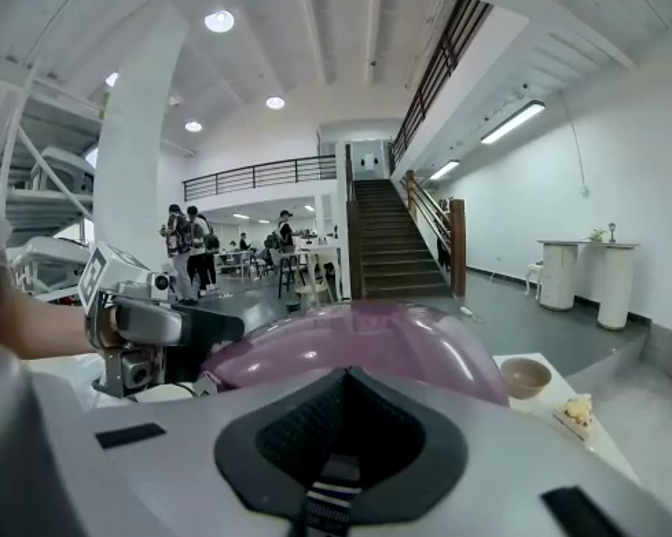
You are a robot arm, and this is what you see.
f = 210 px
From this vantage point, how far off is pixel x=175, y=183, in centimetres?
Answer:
626.2 centimetres.
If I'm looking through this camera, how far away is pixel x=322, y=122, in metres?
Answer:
6.218 metres.
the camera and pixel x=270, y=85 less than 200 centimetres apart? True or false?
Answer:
False.
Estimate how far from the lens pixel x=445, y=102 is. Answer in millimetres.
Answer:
2034 millimetres.
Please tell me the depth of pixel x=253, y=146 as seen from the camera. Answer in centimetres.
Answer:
647.4 centimetres.
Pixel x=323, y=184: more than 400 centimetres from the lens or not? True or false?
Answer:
True.
